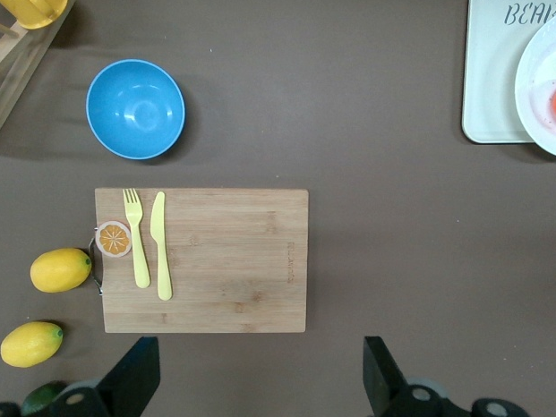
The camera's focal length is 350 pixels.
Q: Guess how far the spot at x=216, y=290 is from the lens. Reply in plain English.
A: From where the picture was taken, the spot at x=216, y=290 is about 0.563 meters away.
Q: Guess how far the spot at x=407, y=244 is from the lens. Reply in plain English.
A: From where the picture was taken, the spot at x=407, y=244 is about 0.573 meters away.
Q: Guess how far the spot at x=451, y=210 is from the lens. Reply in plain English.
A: From where the picture was taken, the spot at x=451, y=210 is about 0.567 meters away.
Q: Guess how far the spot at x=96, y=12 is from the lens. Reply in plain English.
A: From where the picture was taken, the spot at x=96, y=12 is about 0.517 meters away.
